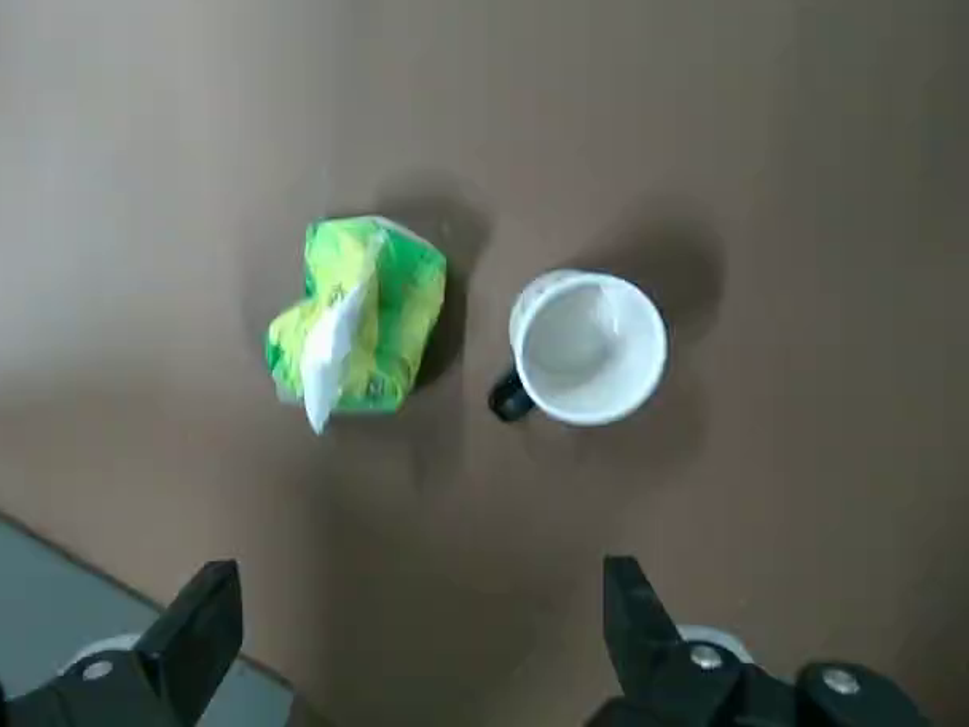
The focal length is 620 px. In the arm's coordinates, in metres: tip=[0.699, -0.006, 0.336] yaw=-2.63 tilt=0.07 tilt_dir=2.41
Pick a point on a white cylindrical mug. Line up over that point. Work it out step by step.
White cylindrical mug: at (587, 348)
Going straight down, the gripper lands at: (441, 340)
Offset right in the image ≈ 0.112 m
Offset up in the image ≈ -0.007 m
Image right, in the arm's axes = (cos(yaw), sin(yaw)) = (cos(-2.63), sin(-2.63)) = (-0.872, -0.490)
Image up, in the arm's axes = (-sin(yaw), cos(yaw)) = (0.490, -0.872)
Move = offset right × image right + offset up × image up = 0.112 × (-0.872, -0.490) + (-0.007) × (0.490, -0.872) = (-0.101, -0.049) m
New position = tip + move = (0.699, -0.006) + (-0.101, -0.049) = (0.598, -0.055) m
Length of the move = √((-0.101)² + (-0.049)²) = 0.112 m
Lined up before the move (within 0.02 m)? 0.112 ≥ 0.02, so no
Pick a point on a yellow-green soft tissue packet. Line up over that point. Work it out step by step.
Yellow-green soft tissue packet: at (359, 316)
Going straight down, the gripper lands at: (441, 340)
Offset right in the image ≈ -0.050 m
Offset up in the image ≈ 0.029 m
Image right, in the arm's axes = (cos(yaw), sin(yaw)) = (cos(-2.63), sin(-2.63)) = (-0.872, -0.490)
Image up, in the arm's axes = (-sin(yaw), cos(yaw)) = (0.490, -0.872)
Move = offset right × image right + offset up × image up = -0.050 × (-0.872, -0.490) + 0.029 × (0.490, -0.872) = (0.058, -0.001) m
New position = tip + move = (0.699, -0.006) + (0.058, -0.001) = (0.757, -0.007) m
Length of the move = √(0.058² + (-0.001)²) = 0.058 m
Lined up before the move (within 0.02 m)? 0.058 ≥ 0.02, so no
